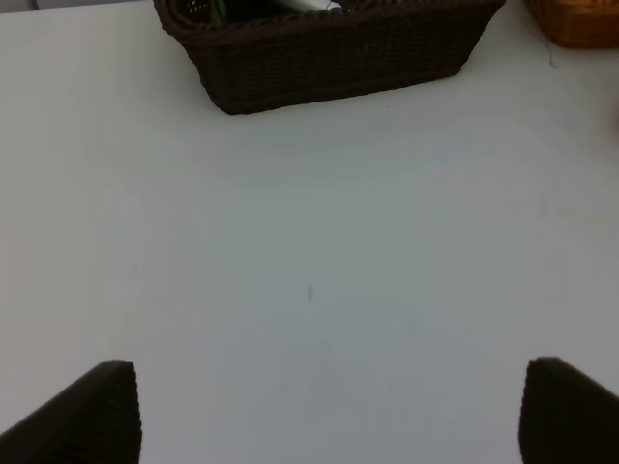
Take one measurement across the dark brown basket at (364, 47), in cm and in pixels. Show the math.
Real span: about 24.7 cm
Opposite edges: (190, 57), (468, 57)
Apparent span = 468 - 190 = 278 px
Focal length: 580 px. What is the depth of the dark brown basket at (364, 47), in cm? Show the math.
Distance = focal length * real span / apparent span = 580 * 24.7 / 278 = 51.5 cm
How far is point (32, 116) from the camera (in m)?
0.527
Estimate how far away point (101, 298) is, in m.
0.419
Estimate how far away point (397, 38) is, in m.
0.488
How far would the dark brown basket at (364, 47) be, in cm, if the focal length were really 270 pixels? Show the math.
Distance = focal length * real span / apparent span = 270 * 24.7 / 278 = 24.0 cm
